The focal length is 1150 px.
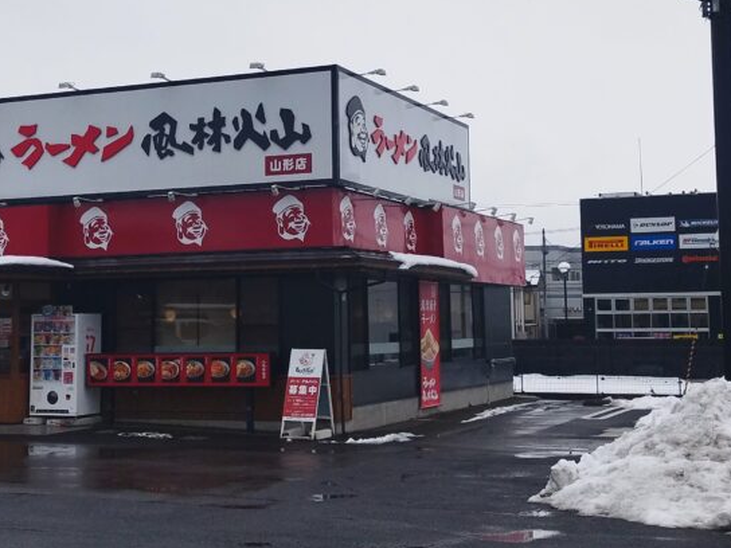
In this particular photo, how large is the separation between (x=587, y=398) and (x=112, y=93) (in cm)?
1442

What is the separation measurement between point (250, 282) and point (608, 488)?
401 inches

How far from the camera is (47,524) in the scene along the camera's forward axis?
11.1 metres

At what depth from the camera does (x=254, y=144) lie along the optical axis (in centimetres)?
2124

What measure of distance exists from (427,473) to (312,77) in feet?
27.9

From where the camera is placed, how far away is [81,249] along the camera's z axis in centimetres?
2194

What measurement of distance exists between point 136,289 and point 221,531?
11.5 meters

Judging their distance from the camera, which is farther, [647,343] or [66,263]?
[647,343]

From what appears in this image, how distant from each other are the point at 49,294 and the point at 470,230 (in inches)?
375

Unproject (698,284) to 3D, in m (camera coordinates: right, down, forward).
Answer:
(13.89, 0.36, 49.15)

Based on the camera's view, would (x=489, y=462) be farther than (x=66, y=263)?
No

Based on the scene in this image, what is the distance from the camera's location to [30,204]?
22709mm

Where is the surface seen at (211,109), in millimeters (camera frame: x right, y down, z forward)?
(-2933, -3133, 21598)

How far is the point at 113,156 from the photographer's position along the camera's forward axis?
2230 cm

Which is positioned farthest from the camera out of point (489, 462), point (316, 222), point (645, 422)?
point (316, 222)

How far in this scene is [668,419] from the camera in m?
13.0

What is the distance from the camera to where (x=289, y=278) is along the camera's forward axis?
2065cm

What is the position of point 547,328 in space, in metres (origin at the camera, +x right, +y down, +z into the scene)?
(8.86, 2.60, 57.17)

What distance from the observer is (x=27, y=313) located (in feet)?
72.1

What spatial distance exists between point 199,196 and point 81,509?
32.1ft

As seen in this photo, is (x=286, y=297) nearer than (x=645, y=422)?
No

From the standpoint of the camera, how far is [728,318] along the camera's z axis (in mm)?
13817

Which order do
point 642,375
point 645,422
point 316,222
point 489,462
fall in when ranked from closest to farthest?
point 645,422
point 489,462
point 316,222
point 642,375
